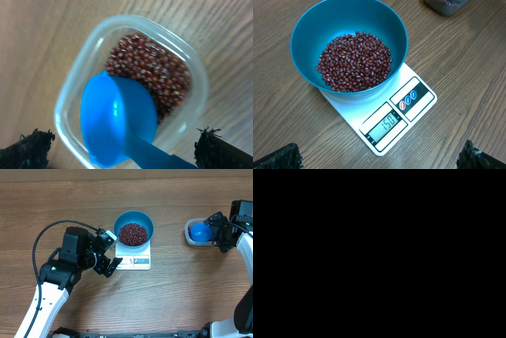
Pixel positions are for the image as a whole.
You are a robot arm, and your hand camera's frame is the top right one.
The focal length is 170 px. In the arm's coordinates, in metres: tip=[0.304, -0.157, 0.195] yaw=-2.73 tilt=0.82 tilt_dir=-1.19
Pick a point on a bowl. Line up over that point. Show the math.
Bowl: pixel (310, 36)
Going straight down, the gripper lands at: (377, 156)
Offset right in the picture ≈ -0.111 m
Offset up in the picture ≈ 0.180 m
Picture right, in the arm's axes = (cos(yaw), sin(yaw)) = (cos(-2.73), sin(-2.73)) = (-0.916, -0.400)
Picture up, in the arm's axes = (-sin(yaw), cos(yaw)) = (0.400, -0.916)
Move = offset right × picture right + offset up × picture up = -0.111 × (-0.916, -0.400) + 0.180 × (0.400, -0.916) = (0.174, -0.120) m
Goal = tip + move = (0.304, -0.157) + (0.174, -0.120) = (0.478, -0.277) m
Length of the move = √(0.174² + (-0.120)²) = 0.211 m
Lined up before the move (within 0.02 m)? 0.211 ≥ 0.02, so no
